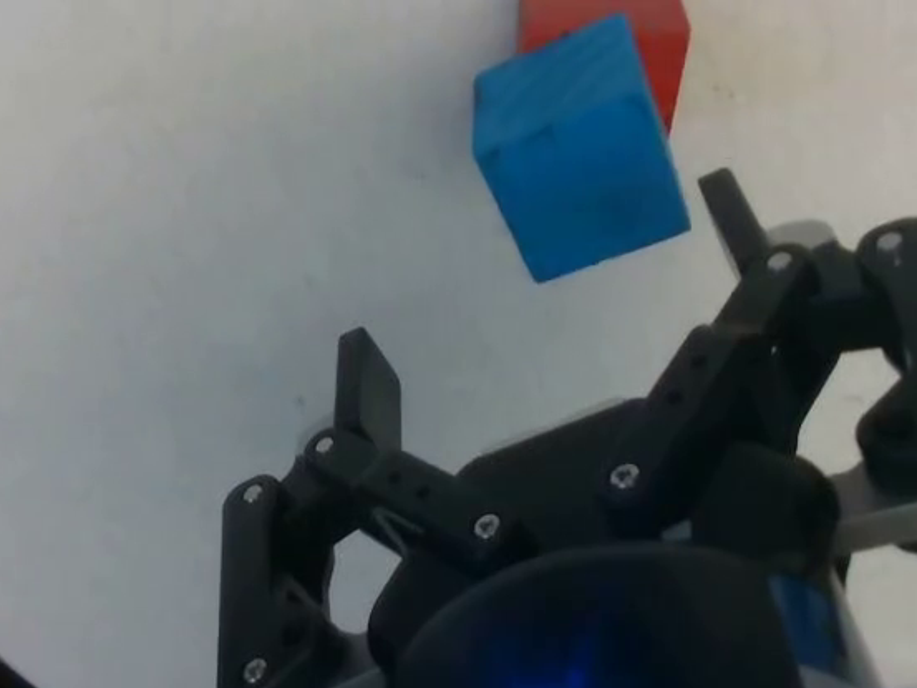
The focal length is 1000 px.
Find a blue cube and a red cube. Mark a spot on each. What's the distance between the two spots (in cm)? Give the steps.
Blue cube: at (582, 145), depth ≈ 27.2 cm
Red cube: at (659, 48), depth ≈ 30.7 cm
Offset in the image plane ≈ 4.8 cm
Depth offset = 30.7 − 27.2 = 3.5 cm
Distance = √(offset in the image plane² + depth offset²) = √(4.8² + 3.5²) = 5.9 cm
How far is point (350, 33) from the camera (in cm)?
35.8
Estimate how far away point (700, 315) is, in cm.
43.7
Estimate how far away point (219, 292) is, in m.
0.441
